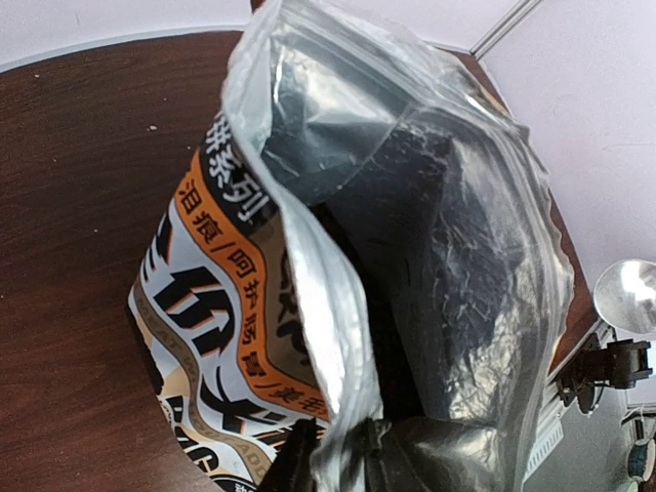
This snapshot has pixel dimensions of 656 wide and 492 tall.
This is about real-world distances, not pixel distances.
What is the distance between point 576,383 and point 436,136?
2.112ft

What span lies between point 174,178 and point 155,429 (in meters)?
0.266

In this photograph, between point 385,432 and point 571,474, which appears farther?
point 571,474

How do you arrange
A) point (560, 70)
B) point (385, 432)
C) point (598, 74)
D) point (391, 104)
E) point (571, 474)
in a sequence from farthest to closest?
point (560, 70) > point (598, 74) > point (571, 474) > point (391, 104) > point (385, 432)

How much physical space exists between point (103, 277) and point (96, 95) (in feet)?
0.792

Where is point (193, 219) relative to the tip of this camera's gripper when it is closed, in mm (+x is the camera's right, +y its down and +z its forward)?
(-50, -65, 16)

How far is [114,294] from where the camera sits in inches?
11.52

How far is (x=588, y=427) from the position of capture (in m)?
0.518

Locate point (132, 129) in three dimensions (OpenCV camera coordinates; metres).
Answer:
(-0.245, -0.152, 0.345)

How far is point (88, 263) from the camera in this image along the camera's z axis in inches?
11.37

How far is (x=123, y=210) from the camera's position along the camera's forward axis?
0.318 meters

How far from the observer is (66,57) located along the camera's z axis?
326 mm

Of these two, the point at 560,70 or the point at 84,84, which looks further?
the point at 560,70

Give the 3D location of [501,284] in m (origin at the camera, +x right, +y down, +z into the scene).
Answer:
(0.058, 0.010, 0.112)

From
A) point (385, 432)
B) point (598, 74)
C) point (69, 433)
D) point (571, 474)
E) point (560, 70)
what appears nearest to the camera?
point (385, 432)

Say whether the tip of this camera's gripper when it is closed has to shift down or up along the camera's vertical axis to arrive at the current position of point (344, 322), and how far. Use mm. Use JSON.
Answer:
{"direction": "up", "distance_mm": 39}

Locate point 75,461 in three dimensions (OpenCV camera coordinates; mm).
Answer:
(-254, 198, 226)

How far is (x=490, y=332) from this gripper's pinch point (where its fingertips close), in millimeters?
66

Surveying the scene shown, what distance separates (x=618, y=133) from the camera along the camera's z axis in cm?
53.4

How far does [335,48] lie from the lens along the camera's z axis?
93 mm

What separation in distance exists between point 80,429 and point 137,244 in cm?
19.9

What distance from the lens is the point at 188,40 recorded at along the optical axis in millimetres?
411

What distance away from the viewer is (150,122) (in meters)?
0.356

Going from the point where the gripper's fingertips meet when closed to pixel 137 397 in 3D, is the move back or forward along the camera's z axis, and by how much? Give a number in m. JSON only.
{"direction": "forward", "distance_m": 0.182}

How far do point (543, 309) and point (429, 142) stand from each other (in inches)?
2.69

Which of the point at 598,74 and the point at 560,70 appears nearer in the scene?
the point at 598,74
